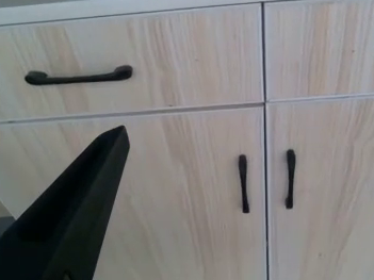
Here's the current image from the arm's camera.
What distance separates the surface at <350, 88> from the camera (cm)? Reply in plain English.
Answer:
Depth: 42.9 cm.
Looking from the camera, how much further away is the surface at <254, 84> than the surface at <102, 184> (cm)? Reply in plain English.
Answer:
by 33.1 cm
Work out whether the surface at <300, 228> or the surface at <31, 125> is the more distant one. Reply in plain English.
Answer:
The surface at <300, 228> is further.
camera to the surface at <26, 176> distance pls
[cm] Reply in plain English.
Answer:
It's about 58.6 cm away.
For this image, determine the depth of the surface at <325, 247>. [cm] Reply in plain English.
Answer:
Its depth is about 67.0 cm.
what's the real distance the surface at <300, 228> to the surface at <350, 88>
[cm] Reply in plain English.
Answer:
I'd say 30.7 cm.
